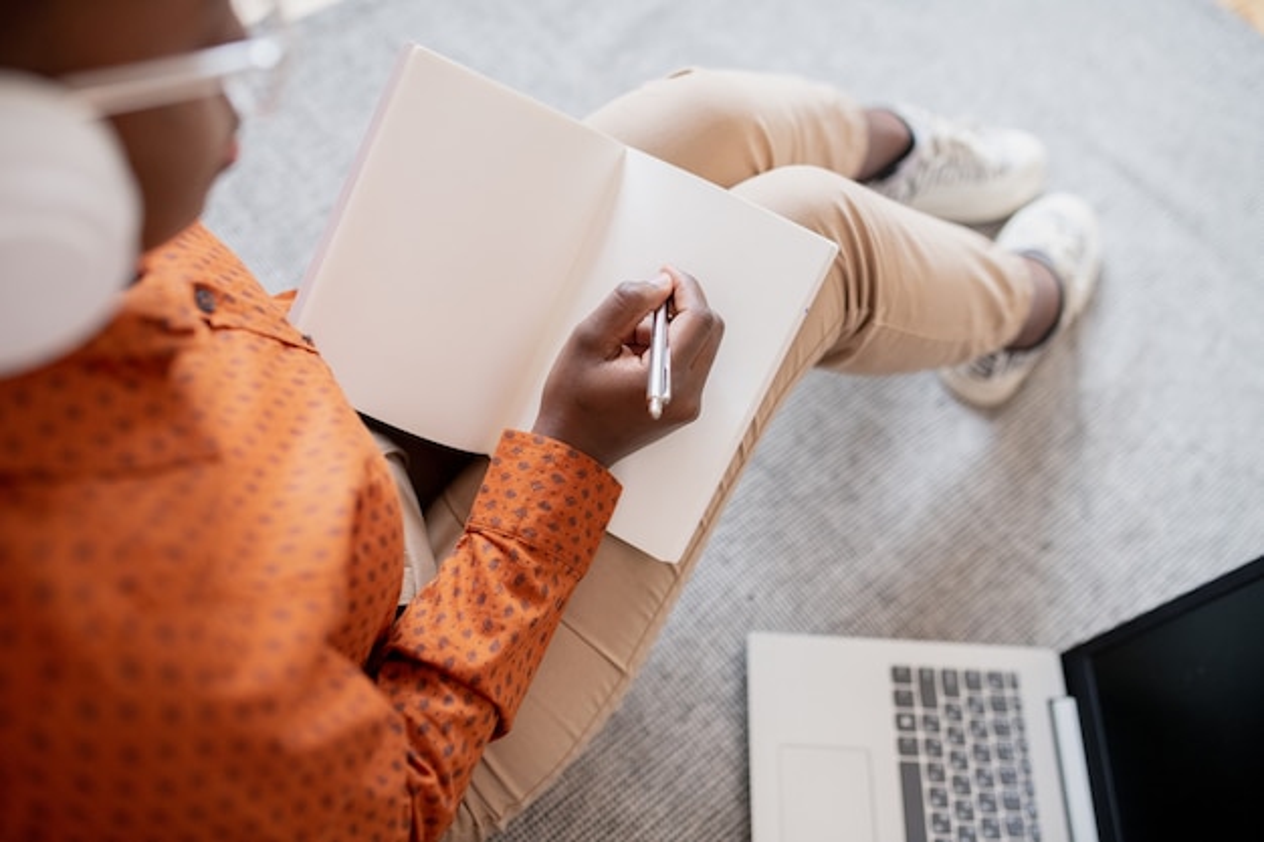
Prompt: Is it the white sneaker at 1073,271 or the open notebook at 530,269 that's closer to the camera? Use a full sentence.
Response: In the comparison between the white sneaker at 1073,271 and the open notebook at 530,269, the closer to the camera is the open notebook.

Prompt: Could you tell me whether the open notebook at 530,269 would fit into a gap 300 millimeters wide?
Response: nope

Prompt: How far should the jaws open to grab the shirt cuff at 548,497? Use a full sentence.
Response: To fit around the shirt cuff at 548,497, the fingers should spread 97 millimeters.

Prompt: Say the depth of the shirt cuff at 548,497. Use a full sentence.
Response: Relative to the camera, the shirt cuff at 548,497 sits at a depth of 941 millimeters.

